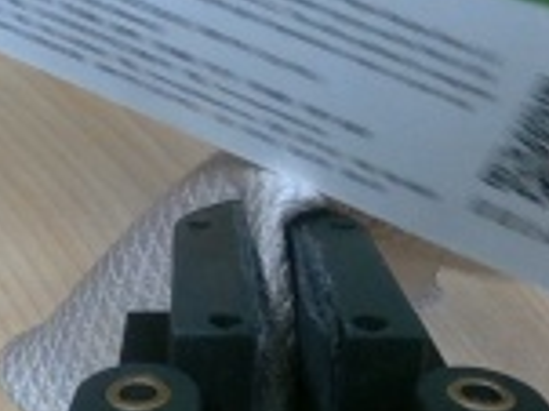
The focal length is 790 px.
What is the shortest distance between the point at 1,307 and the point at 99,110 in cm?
7.9

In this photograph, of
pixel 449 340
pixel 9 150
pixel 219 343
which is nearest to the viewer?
pixel 219 343

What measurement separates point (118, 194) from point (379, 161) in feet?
0.50

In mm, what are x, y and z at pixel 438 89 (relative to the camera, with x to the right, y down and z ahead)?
(16, -12, 84)

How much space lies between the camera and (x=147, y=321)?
0.297ft

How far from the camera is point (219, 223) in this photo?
0.327 ft

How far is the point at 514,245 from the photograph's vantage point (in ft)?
0.31

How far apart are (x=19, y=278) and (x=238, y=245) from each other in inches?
5.29

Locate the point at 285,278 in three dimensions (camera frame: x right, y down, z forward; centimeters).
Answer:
(0.1, 0.9, 9.7)

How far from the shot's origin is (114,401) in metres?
0.07

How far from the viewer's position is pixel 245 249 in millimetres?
94

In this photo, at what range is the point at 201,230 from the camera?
98mm

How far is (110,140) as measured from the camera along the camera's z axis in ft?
0.81

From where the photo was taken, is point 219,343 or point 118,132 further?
point 118,132

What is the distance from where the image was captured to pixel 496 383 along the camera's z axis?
76 mm

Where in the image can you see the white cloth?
[118,321]

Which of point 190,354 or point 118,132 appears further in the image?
point 118,132
